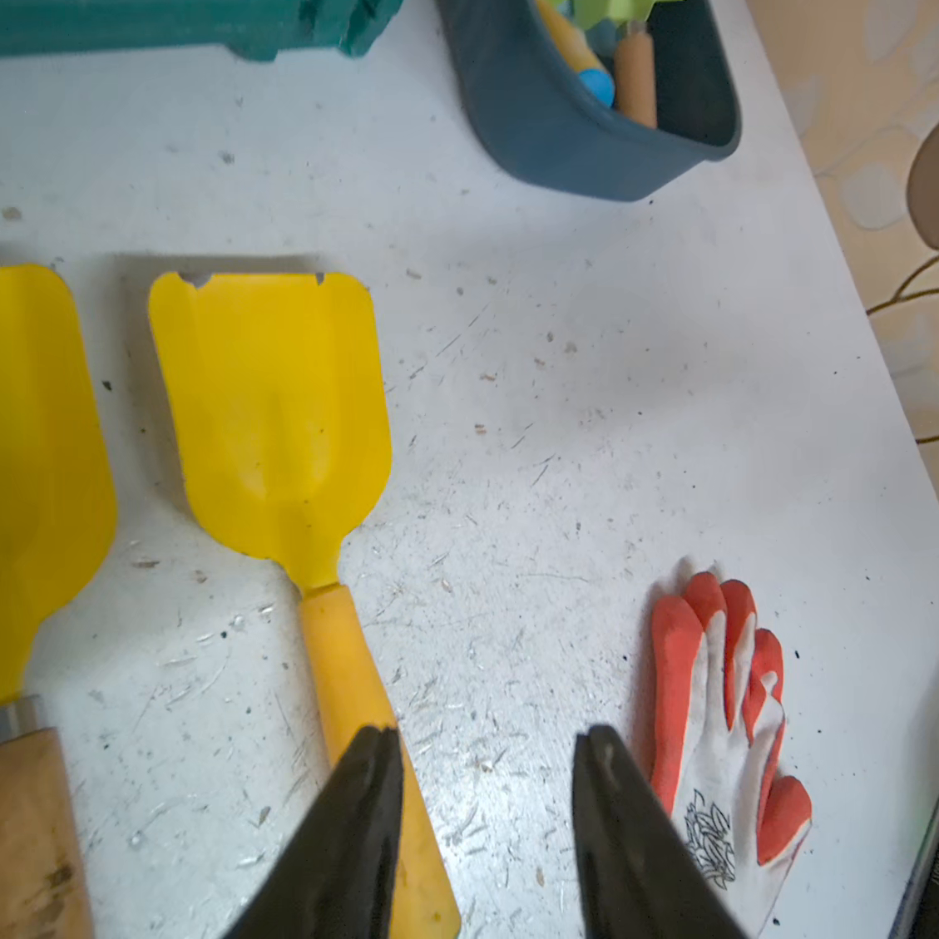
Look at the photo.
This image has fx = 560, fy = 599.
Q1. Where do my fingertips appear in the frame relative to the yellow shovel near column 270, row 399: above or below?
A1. below

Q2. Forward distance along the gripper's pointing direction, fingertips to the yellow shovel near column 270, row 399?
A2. ~10.8 cm

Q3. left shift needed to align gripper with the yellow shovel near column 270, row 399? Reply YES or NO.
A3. YES

